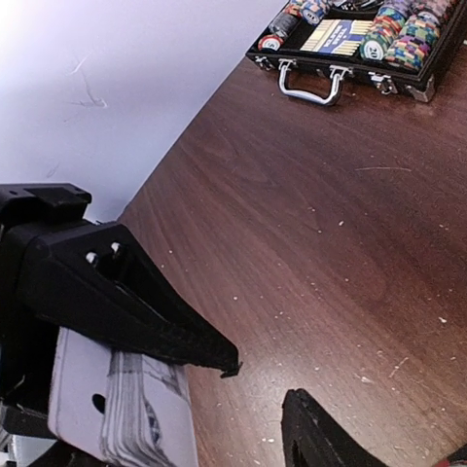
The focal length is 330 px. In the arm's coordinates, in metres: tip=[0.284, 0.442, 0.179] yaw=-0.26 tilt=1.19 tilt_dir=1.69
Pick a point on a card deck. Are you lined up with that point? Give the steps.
Card deck: pixel (140, 409)
Going straight down, the gripper lands at: (203, 408)
Gap right in the picture ≈ 0.003 m
Gap up in the picture ≈ -0.003 m
Picture right, in the arm's axes = (cos(yaw), sin(yaw)) = (cos(-0.26), sin(-0.26)) = (0.966, -0.257)
Picture up, in the arm's axes = (-sin(yaw), cos(yaw)) = (0.257, 0.966)
Move = gap right × picture right + gap up × picture up = 0.003 × (0.966, -0.257) + (-0.003) × (0.257, 0.966) = (0.002, -0.004) m
Goal = tip + move = (0.284, 0.442) + (0.002, -0.004) = (0.286, 0.438) m
Length of the move = √(0.002² + (-0.004)²) = 0.004 m
Lined up (within 0.02 m)? 0.004 < 0.02, so yes
